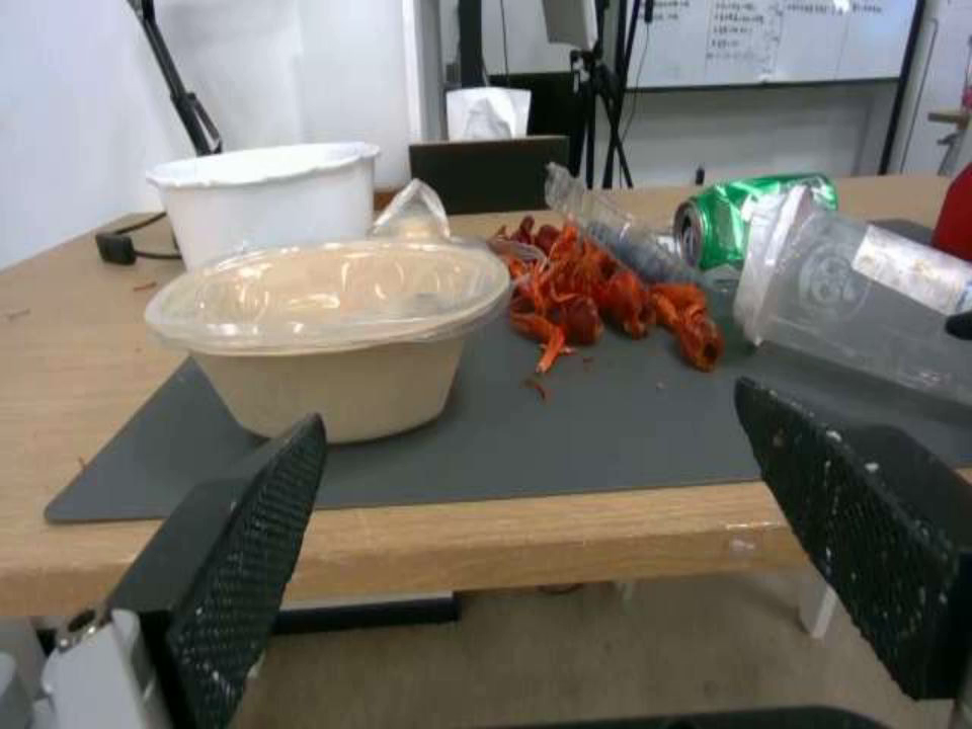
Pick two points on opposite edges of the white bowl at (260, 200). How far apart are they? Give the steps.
Physical size ≈ 18.9 cm
Opposite edges: (169, 217), (373, 180)
Size in pixels = √((373 - 169)² + (217 - 180)²) = 207 px
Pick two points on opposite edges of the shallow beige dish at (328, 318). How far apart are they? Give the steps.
Physical size ≈ 13.0 cm
Opposite edges: (323, 245), (338, 441)
Size in pixels = √((338 - 323)² + (441 - 245)²) = 197 px
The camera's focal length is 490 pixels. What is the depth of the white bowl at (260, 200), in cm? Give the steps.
Depth = focal length × physical size / size in pixels = 490 × 18.9 / 207 = 44.7 cm
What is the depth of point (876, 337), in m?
0.302
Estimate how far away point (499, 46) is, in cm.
261.0
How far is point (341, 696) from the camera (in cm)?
104.2
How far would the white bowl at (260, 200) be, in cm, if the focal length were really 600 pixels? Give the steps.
Depth = focal length × physical size / size in pixels = 600 × 18.9 / 207 = 54.8 cm
